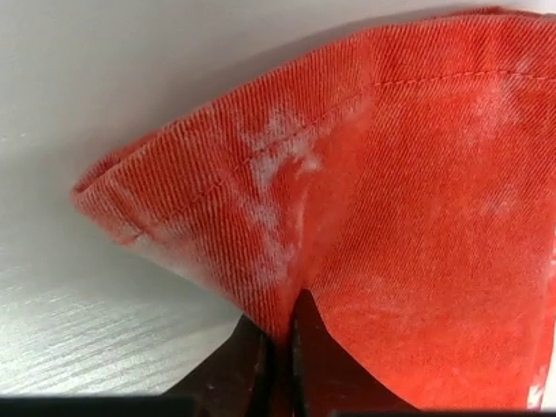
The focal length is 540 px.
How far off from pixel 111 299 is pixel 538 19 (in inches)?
5.33

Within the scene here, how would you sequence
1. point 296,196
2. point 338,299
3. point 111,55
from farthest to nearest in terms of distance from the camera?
1. point 338,299
2. point 296,196
3. point 111,55

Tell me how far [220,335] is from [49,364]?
0.045 meters

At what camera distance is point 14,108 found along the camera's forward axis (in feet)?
0.344

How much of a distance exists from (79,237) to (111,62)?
0.129 ft

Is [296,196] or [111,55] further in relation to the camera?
[296,196]

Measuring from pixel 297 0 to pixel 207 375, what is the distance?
0.273ft

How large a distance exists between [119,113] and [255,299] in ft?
0.167

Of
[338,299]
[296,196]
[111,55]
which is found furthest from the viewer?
[338,299]

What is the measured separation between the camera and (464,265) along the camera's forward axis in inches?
6.68

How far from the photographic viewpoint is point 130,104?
0.375ft

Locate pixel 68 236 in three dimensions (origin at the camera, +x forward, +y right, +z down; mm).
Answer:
(120, -47, 6)

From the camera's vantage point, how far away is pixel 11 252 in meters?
0.115

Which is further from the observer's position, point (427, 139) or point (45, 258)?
point (427, 139)

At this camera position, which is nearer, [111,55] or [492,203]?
[111,55]

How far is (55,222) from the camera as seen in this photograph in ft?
0.384

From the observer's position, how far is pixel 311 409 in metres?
0.070

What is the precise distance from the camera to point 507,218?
0.556ft

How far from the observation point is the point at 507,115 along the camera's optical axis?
6.12 inches

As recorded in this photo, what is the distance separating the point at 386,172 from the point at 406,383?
7.9 centimetres

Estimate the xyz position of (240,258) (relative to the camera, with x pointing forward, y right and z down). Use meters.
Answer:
(0.124, -0.009, 0.012)

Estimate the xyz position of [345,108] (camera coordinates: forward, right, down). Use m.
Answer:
(0.134, 0.017, -0.025)

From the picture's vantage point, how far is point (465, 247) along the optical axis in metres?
0.167
